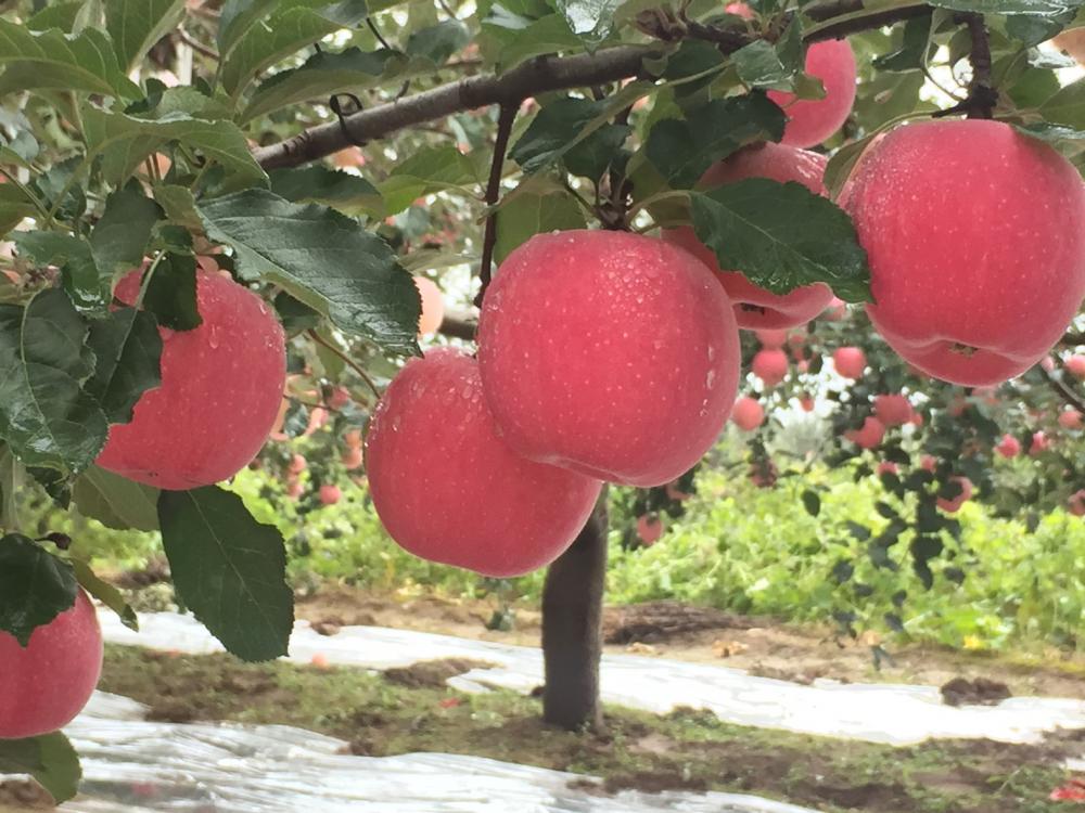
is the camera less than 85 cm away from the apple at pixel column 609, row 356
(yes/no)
Yes
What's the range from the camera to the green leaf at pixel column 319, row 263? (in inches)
About 21.5 in.
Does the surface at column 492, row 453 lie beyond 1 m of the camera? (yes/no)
No
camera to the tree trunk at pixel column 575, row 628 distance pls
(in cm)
Depth: 254.6 cm.
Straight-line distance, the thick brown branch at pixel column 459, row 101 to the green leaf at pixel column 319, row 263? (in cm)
About 15.0 cm apart.
